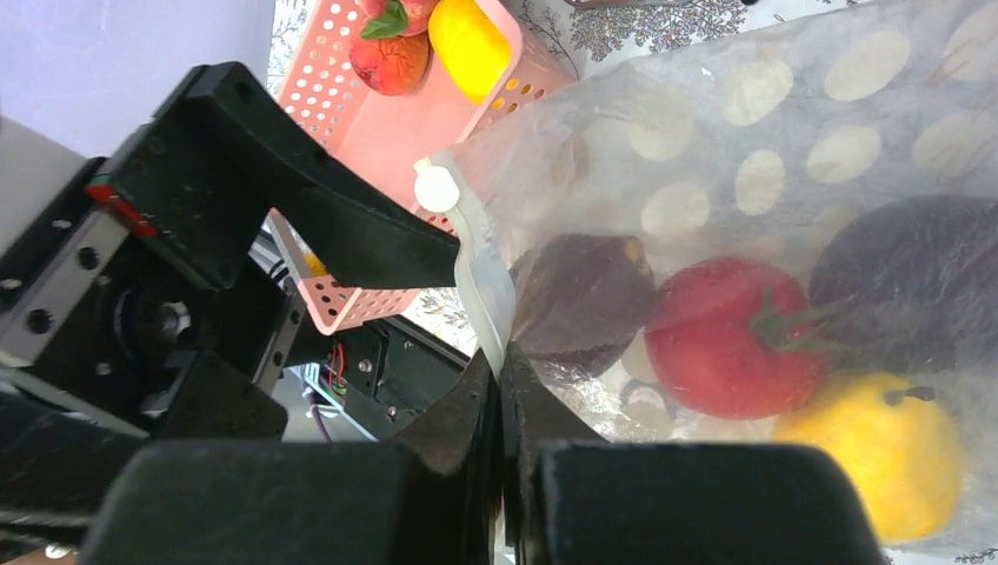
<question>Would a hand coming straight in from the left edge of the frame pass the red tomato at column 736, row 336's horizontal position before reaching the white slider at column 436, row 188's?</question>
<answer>No</answer>
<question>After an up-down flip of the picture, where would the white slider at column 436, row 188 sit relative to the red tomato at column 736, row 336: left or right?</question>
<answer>Left</answer>
